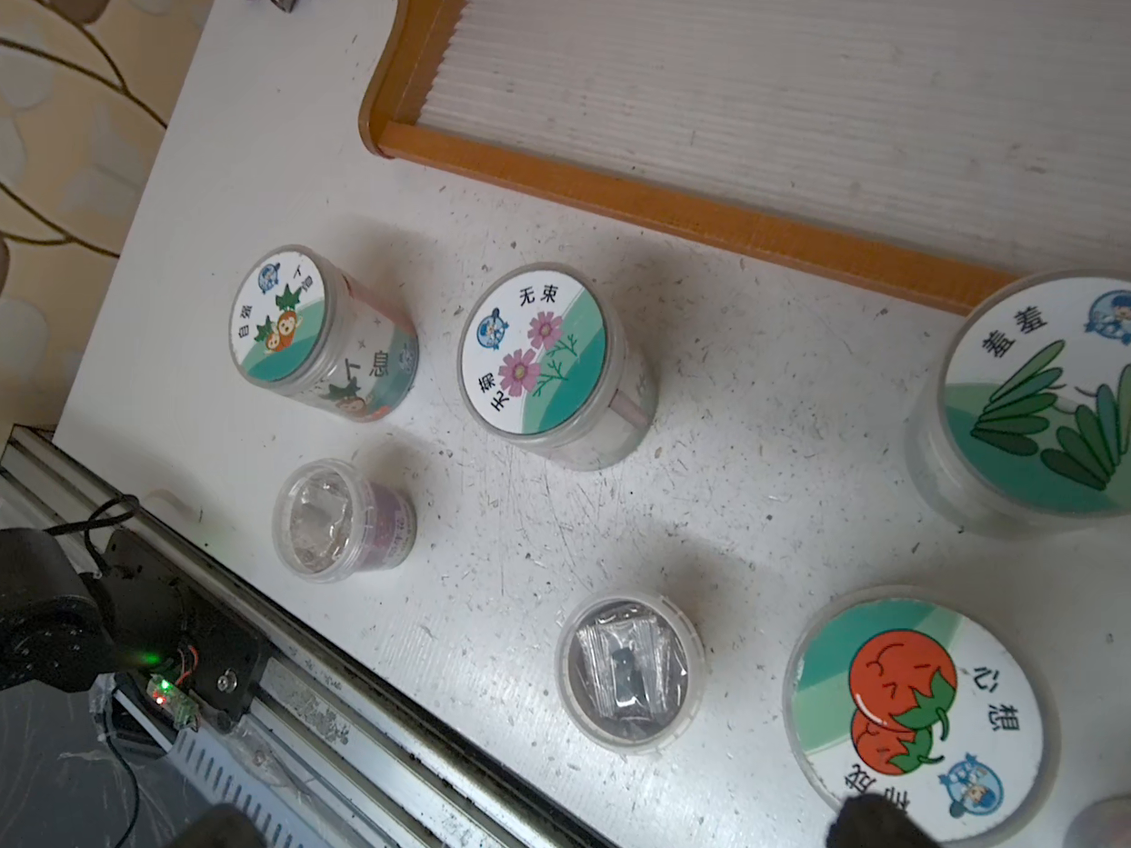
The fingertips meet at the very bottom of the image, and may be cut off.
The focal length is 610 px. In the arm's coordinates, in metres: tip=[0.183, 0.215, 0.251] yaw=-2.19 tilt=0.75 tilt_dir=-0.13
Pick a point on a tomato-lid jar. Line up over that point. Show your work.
Tomato-lid jar: at (915, 713)
Where the gripper would land: (725, 682)
Error right in the picture ≈ 0.073 m
Error up in the picture ≈ 0.001 m
Picture right, in the arm's axes = (cos(yaw), sin(yaw)) = (cos(-2.19), sin(-2.19)) = (-0.580, -0.814)
Picture up, in the arm's axes = (-sin(yaw), cos(yaw)) = (0.814, -0.580)
Move = error right × picture right + error up × picture up = 0.073 × (-0.580, -0.814) + 0.001 × (0.814, -0.580) = (-0.042, -0.060) m
Target = tip + move = (0.183, 0.215) + (-0.042, -0.060) = (0.141, 0.155) m
Distance to move = √((-0.042)² + (-0.060)²) = 0.073 m
Lined up to begin with (within 0.02 m)? 0.073 ≥ 0.02, so no
